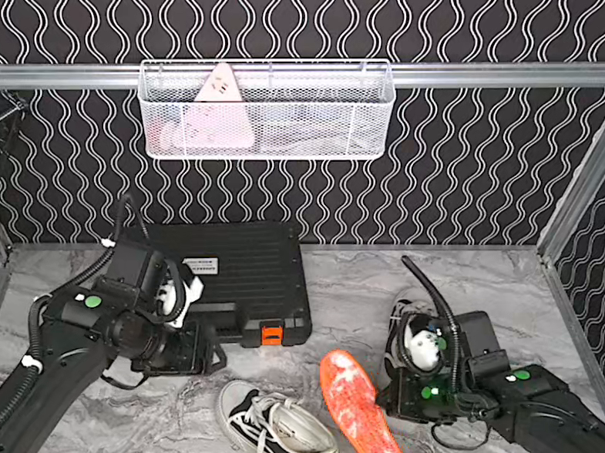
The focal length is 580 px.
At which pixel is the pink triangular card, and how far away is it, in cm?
(231, 126), 88.9 cm
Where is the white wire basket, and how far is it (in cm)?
(227, 109), 94.2 cm
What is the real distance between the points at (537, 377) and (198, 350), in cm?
38.2
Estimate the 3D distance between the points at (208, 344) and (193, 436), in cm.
29.0
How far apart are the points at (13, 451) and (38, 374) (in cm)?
7.1
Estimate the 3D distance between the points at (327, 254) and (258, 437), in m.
0.493
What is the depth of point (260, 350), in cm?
106.5
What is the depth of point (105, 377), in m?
0.651
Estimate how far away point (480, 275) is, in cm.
119.0
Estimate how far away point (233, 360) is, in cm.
105.2
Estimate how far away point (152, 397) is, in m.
1.003
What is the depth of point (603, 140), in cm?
104.0
